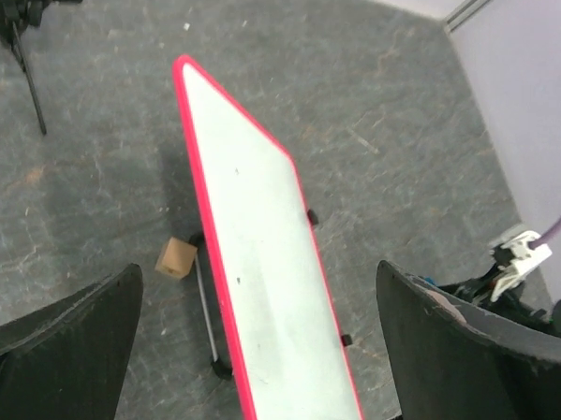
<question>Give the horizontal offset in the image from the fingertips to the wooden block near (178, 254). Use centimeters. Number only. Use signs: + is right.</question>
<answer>-8</answer>
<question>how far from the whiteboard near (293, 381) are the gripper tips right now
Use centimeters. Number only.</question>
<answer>17</answer>
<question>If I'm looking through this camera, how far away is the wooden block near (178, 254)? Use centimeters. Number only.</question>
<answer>41</answer>
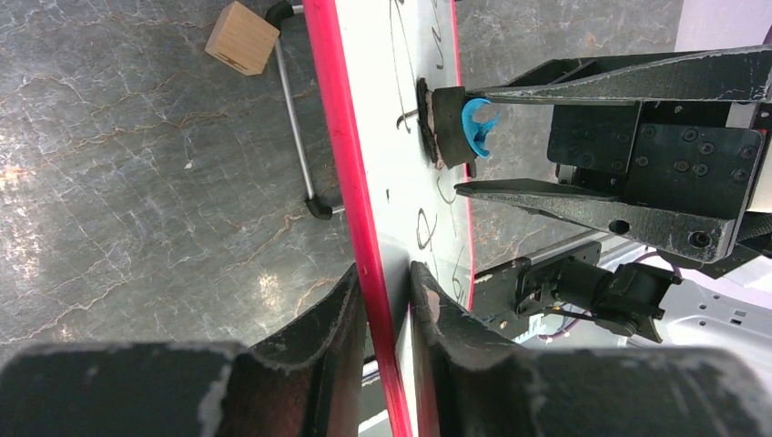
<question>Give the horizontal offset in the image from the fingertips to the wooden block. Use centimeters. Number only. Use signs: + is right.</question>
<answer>-9</answer>
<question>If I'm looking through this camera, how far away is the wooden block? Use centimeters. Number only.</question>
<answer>23</answer>
